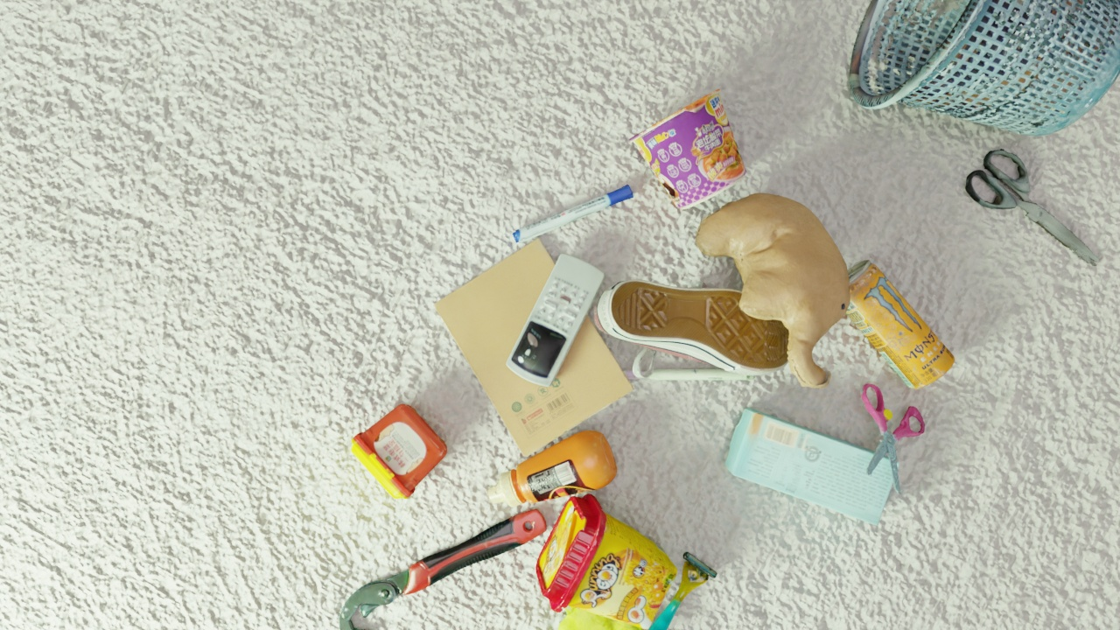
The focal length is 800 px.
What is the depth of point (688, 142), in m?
0.83
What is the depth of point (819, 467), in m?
0.87
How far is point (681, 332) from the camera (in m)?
0.84
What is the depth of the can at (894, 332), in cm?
88.9
